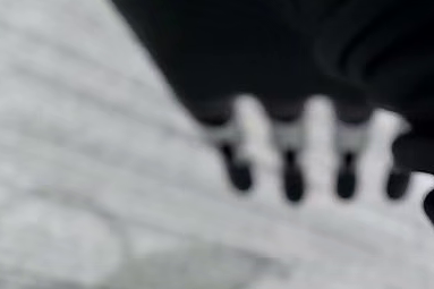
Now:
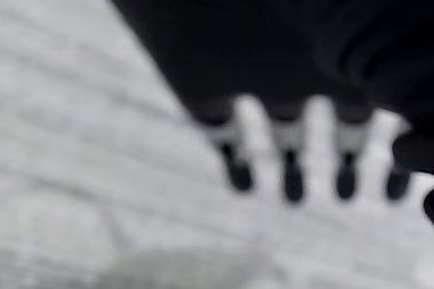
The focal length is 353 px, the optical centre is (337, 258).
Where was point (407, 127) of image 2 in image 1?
on the gripper
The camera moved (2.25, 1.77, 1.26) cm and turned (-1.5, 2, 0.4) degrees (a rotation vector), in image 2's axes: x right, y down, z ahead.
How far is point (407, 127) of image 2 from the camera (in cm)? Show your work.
Match in image 1: it moves with the camera, so can't triangulate
Estimated depth ≈ 8.3 cm
